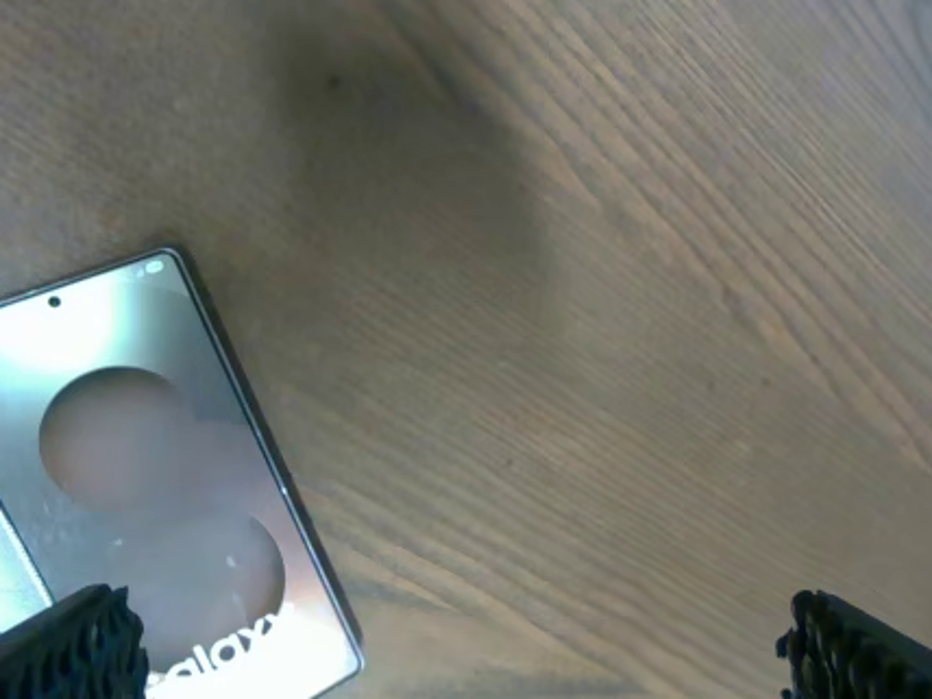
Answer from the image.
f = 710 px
Where does the phone located at (136, 512) sit laterally compared with the fingertips in inches?
left: 4.4
Project the fingertip-to-phone located at (136, 512) vector onto the approach axis: how long is it in inches? Digits only.
4.6
